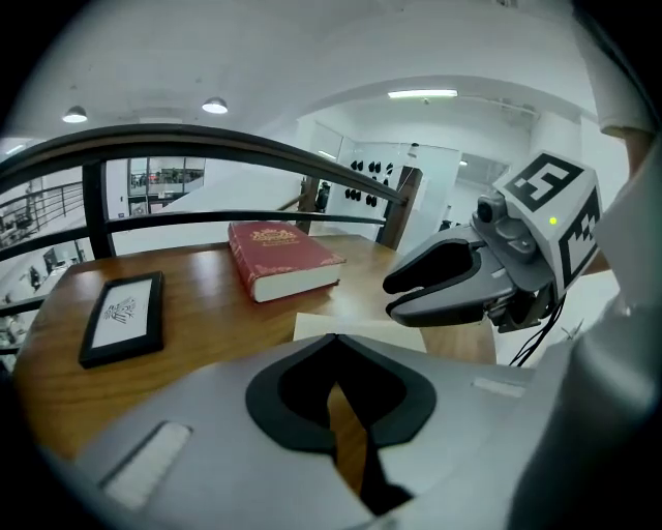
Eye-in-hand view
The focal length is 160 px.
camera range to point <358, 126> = 3.08 m
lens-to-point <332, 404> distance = 0.11 m
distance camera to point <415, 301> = 0.11 m
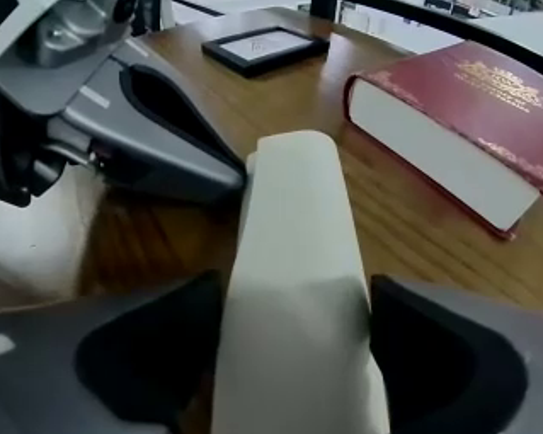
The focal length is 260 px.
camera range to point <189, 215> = 0.16 m
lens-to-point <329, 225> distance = 0.11 m
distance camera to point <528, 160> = 0.11 m
